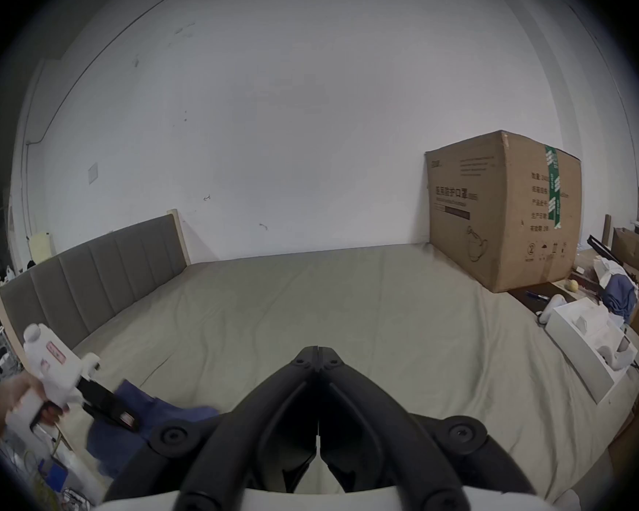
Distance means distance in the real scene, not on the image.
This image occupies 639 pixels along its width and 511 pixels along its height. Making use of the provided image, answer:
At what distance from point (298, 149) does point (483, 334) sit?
109.3cm

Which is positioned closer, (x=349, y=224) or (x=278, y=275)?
(x=278, y=275)

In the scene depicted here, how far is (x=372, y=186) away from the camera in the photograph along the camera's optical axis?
1038mm

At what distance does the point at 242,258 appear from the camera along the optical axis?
48.09 inches

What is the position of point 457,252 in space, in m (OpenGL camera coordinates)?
(0.590, 0.019, -0.771)

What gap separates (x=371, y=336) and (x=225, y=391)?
33.3 cm

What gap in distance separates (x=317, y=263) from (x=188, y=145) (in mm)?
1082

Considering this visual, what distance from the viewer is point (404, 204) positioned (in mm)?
1050

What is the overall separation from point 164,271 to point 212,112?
0.983 metres

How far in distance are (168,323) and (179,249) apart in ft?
2.475

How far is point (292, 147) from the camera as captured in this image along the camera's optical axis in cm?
100.3

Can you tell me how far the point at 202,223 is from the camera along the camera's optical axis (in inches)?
45.99

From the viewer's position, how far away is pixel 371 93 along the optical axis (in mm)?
872

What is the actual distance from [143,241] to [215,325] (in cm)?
75.4

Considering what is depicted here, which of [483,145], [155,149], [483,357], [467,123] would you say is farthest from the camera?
[155,149]

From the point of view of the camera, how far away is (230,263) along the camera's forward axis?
1.108 meters

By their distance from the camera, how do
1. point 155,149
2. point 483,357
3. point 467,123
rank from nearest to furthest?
point 483,357
point 467,123
point 155,149

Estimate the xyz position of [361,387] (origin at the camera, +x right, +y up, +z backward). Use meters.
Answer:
(0.016, -0.050, -0.067)

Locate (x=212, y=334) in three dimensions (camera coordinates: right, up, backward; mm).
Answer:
(-291, -215, -494)

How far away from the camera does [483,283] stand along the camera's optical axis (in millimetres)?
575

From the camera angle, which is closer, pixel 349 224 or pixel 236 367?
pixel 236 367

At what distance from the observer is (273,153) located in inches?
40.11

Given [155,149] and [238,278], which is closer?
[238,278]
